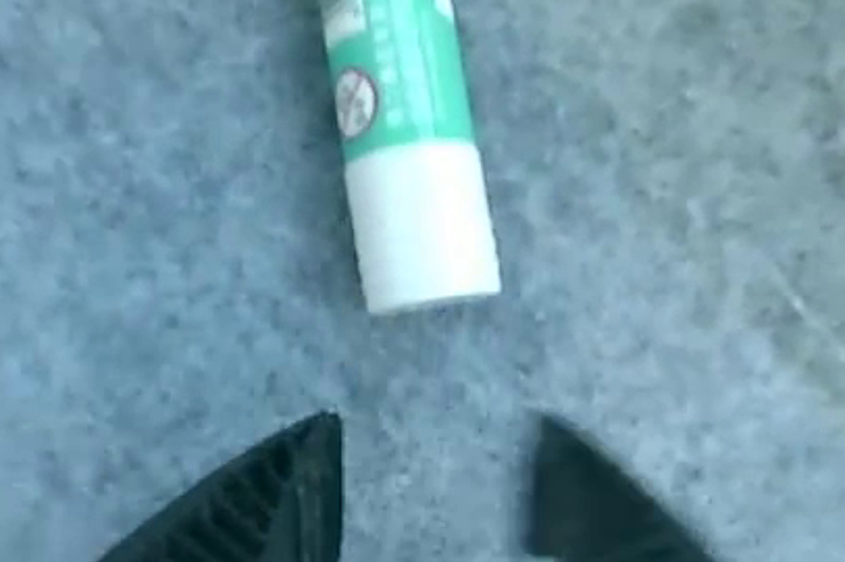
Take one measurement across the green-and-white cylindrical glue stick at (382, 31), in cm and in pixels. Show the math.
Actual size ≈ 1.9 cm
Edge pixels: (324, 41), (454, 19)
Apparent size = sqrt((454 - 324)^2 + (41 - 19)^2) = 132 px
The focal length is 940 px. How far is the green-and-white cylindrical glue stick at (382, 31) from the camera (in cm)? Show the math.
Depth = focal length * actual size / apparent size = 940 * 1.9 / 132 = 13.5 cm
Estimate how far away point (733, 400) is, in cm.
14.4
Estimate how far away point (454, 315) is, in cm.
14.4
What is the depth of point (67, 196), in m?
0.144
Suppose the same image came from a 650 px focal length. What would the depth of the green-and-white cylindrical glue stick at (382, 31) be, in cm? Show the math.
Depth = focal length * actual size / apparent size = 650 * 1.9 / 132 = 9.4 cm
